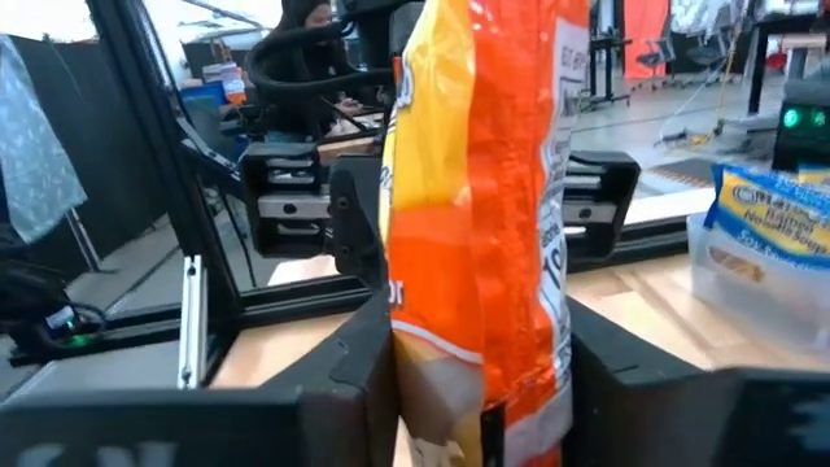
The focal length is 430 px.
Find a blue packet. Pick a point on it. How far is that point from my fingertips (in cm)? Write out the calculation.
Where the fingertips would meet: pixel (456, 306), depth ≈ 10.9 cm
Blue packet: pixel (770, 209), depth ≈ 35.9 cm
Ahead = object depth - fingertip depth = 35.9 - 10.9 = 25.0 cm
Right of the fingertips ≈ 29.4 cm
Down from the fingertips ≈ -3.9 cm
Total distance = sqrt(ahead^2 + right^2 + down^2) = sqrt(25.0^2 + 29.4^2 + (-3.9)^2) = 38.8 cm
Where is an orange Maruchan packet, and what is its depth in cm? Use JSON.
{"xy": [476, 149], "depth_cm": 6.5}
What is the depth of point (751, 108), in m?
3.544
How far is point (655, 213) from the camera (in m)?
0.592
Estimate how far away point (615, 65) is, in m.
5.053
